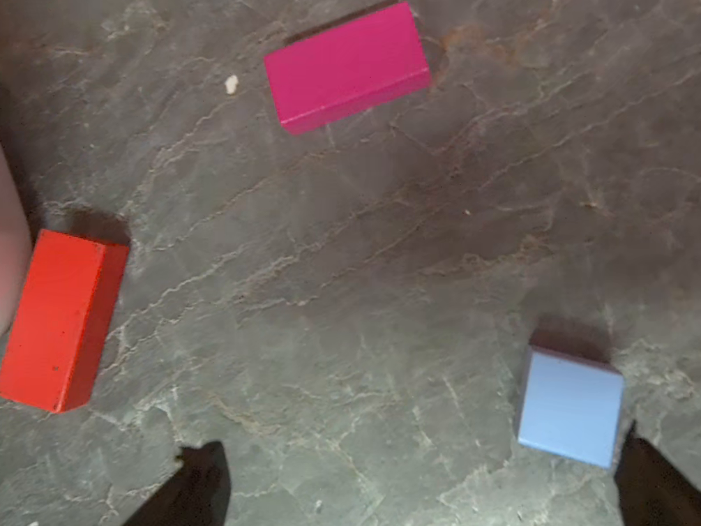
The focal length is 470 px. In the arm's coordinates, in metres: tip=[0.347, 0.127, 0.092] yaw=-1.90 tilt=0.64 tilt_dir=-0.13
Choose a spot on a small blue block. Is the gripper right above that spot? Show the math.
Small blue block: pixel (569, 408)
Going straight down, the gripper lands at: (452, 391)
Gap right in the picture ≈ 0.040 m
Gap up in the picture ≈ -0.002 m
Picture right, in the arm's axes = (cos(yaw), sin(yaw)) = (cos(-1.90), sin(-1.90)) = (-0.323, -0.946)
Picture up, in the arm's axes = (-sin(yaw), cos(yaw)) = (0.946, -0.323)
Move = gap right × picture right + gap up × picture up = 0.040 × (-0.323, -0.946) + (-0.002) × (0.946, -0.323) = (-0.015, -0.037) m
Goal = tip + move = (0.347, 0.127) + (-0.015, -0.037) = (0.332, 0.090) m
Distance to move = √((-0.015)² + (-0.037)²) = 0.040 m
Lined up (within 0.02 m)? 0.040 ≥ 0.02, so no
